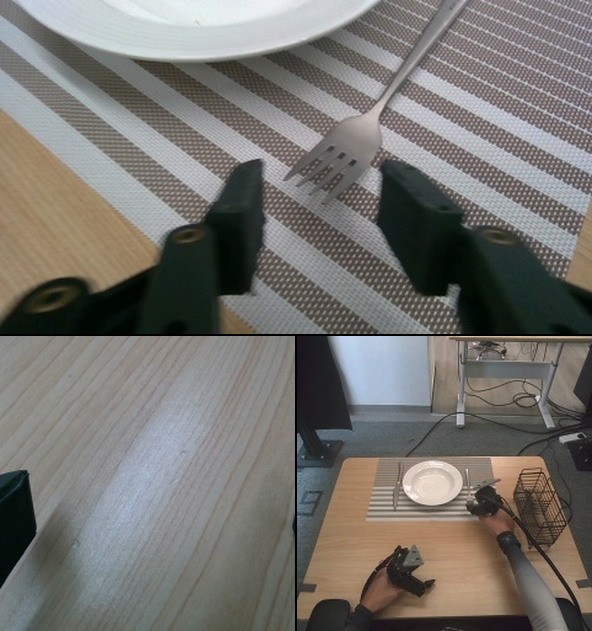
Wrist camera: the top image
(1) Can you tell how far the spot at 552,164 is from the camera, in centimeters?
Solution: Around 14.1 centimeters.
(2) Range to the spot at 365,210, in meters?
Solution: The depth is 0.130 meters.
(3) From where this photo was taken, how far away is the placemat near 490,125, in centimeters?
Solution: It's roughly 15.0 centimeters from the lens.
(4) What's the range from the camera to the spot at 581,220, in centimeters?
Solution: Estimated at 12.9 centimeters.
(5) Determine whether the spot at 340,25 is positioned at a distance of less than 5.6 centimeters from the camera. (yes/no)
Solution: No
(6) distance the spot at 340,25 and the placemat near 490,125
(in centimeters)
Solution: Looks like 9.0 centimeters.
